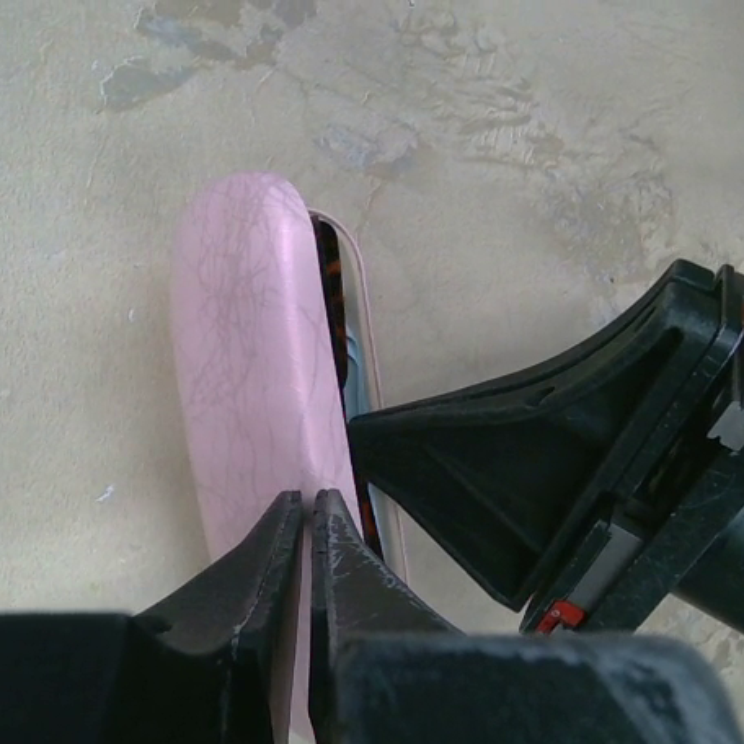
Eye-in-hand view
Along the tool axis, the pink lid located at x=247, y=327 sits beyond the tool tip by 3.6 centimeters.
Relative to the jaws, the side-to-side position of the pink lid located at x=247, y=327 is 1.5 centimeters left.
